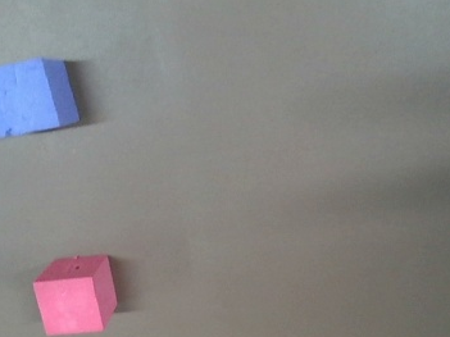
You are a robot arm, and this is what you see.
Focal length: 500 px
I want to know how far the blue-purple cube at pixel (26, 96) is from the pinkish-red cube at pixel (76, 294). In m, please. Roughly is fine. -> From the blue-purple cube at pixel (26, 96) to the pinkish-red cube at pixel (76, 294) it is 0.19 m.
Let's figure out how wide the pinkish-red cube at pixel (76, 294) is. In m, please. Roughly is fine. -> The span of the pinkish-red cube at pixel (76, 294) from edge to edge is 0.08 m.
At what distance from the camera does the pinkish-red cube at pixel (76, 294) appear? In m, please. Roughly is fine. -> The pinkish-red cube at pixel (76, 294) sits 0.48 m from the camera.
